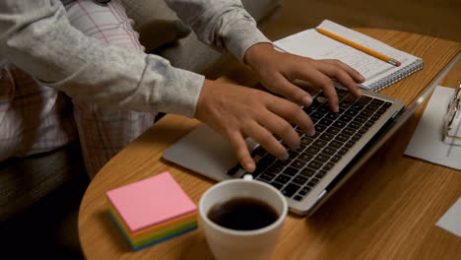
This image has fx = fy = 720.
Q1. Is the yellow pencil more than 3000 mm from where the picture was taken? Yes or no?
A1. no

Q2. What's the camera depth reading for the spiral notebook?
A2. 1147 mm

Q3. What is the depth value of the pink sticky note?
A3. 811 mm

Q4. How much distance separates the camera from the surface at [402, 183]?
A4. 892 mm

Q5. So how far away from us is the surface at [61, 49] in this picture?
A5. 918 mm

Q6. What distance is the surface at [243, 106] from the camera at?
A6. 917 mm

Q7. Please report the distance between the lens and the laptop keyboard.
A7. 903 mm

Q8. What's the z-distance of the surface at [393, 224] from the camera?
A8. 833 mm

